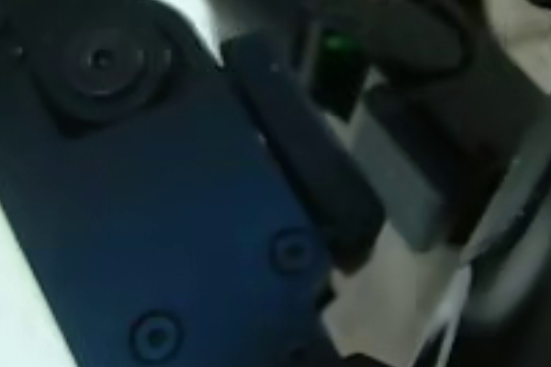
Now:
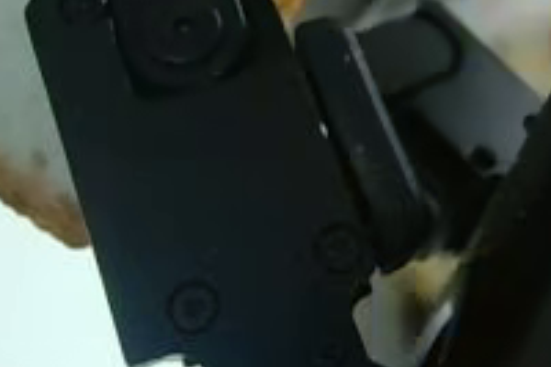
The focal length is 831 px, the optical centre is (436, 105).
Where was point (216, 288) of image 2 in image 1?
on the gripper
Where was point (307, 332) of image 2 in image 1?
on the gripper
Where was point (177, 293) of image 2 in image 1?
on the gripper
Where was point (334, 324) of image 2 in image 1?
on the gripper
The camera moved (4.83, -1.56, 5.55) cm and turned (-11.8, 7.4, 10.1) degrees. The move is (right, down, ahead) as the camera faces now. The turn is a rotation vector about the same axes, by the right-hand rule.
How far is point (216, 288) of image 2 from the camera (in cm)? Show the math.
Same point in image 1: it moves with the camera, so can't triangulate
Depth by eye ≈ 7.1 cm
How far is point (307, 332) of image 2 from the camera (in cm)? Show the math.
Same point in image 1: it moves with the camera, so can't triangulate
Depth by eye ≈ 7.0 cm
